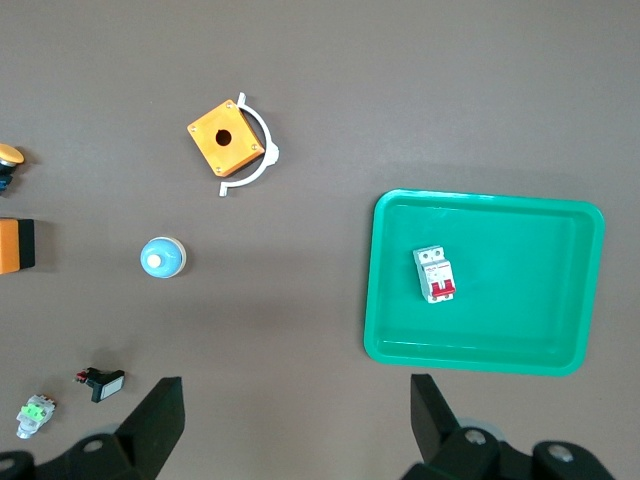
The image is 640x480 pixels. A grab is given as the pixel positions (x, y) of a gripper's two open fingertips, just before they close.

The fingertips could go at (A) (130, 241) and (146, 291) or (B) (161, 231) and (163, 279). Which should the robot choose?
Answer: B

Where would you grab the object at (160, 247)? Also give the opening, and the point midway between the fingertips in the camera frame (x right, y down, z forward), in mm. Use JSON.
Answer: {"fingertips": [[157, 231], [176, 280]], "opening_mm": 81, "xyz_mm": [-238, 22, 591]}

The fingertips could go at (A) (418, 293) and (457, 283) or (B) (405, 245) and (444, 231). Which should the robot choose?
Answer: A

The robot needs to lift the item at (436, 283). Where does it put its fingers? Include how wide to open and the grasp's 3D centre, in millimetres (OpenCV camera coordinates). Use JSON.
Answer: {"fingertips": [[415, 279], [454, 270]], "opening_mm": 56, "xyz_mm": [158, 47, 544]}

